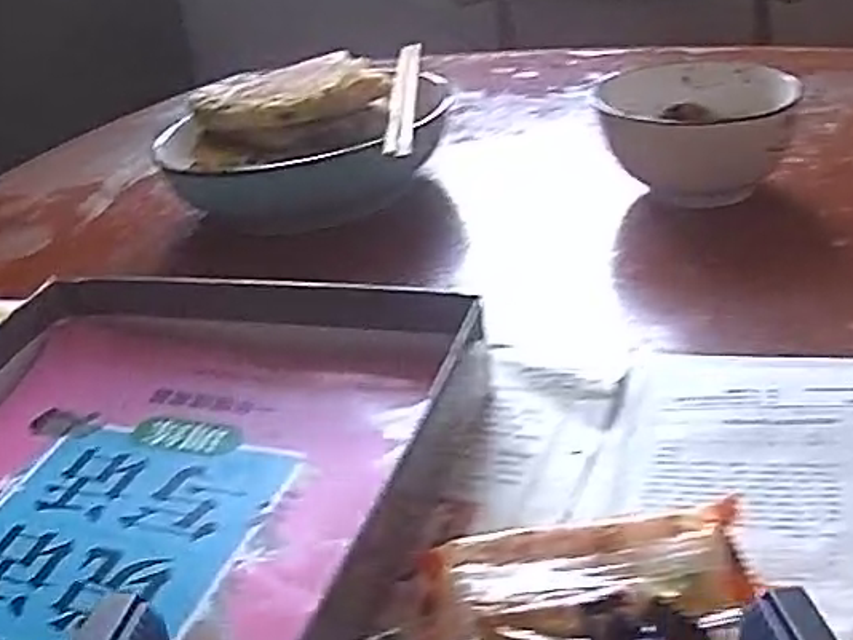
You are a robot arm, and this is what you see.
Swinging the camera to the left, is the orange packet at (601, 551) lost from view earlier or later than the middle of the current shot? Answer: earlier
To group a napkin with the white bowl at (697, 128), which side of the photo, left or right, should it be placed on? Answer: right
